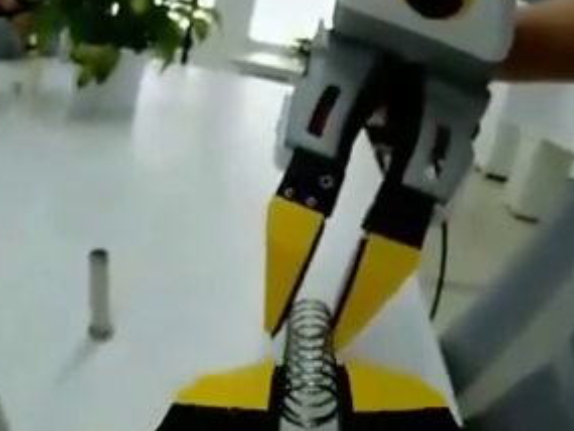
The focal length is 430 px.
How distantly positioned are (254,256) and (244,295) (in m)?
0.061

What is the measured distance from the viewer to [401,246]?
5.93 inches

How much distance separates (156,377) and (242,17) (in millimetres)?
4870

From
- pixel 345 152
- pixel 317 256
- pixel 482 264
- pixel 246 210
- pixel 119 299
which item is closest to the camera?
pixel 345 152

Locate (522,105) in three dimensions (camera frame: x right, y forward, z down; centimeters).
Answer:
(251.7, 395.7, -112.7)

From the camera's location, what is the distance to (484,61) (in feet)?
0.505

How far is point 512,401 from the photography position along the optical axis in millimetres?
239

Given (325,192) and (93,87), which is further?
(93,87)

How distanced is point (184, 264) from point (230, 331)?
0.285ft

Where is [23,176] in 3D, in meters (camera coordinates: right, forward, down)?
(-0.303, 0.422, -0.036)

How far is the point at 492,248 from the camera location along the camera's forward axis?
2499 millimetres

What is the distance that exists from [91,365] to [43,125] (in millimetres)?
532

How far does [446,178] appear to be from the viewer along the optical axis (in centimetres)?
16.1

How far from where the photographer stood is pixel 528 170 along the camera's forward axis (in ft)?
10.349

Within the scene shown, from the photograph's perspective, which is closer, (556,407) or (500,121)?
(556,407)

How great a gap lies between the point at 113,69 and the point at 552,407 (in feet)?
2.504

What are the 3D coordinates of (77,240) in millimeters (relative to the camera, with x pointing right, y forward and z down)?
(-179, 334, 25)

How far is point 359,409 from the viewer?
3.35 inches

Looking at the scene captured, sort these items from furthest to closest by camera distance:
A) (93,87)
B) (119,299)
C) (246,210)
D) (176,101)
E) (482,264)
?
(482,264) > (176,101) > (93,87) > (246,210) > (119,299)

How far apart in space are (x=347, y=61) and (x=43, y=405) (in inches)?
8.90

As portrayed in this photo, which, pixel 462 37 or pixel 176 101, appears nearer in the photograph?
pixel 462 37

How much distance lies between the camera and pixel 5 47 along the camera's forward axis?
42.57 inches

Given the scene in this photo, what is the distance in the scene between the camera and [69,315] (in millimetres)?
249
